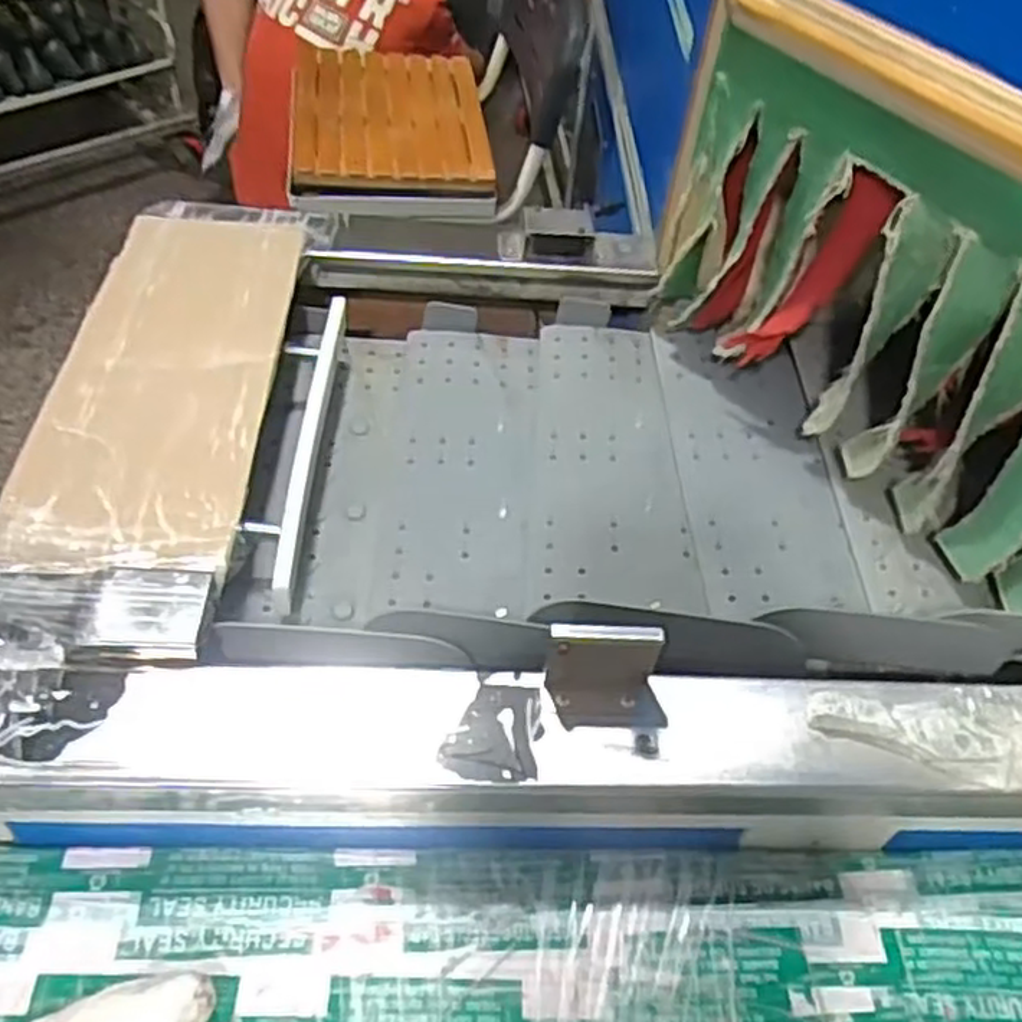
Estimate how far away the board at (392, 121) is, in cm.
132.5
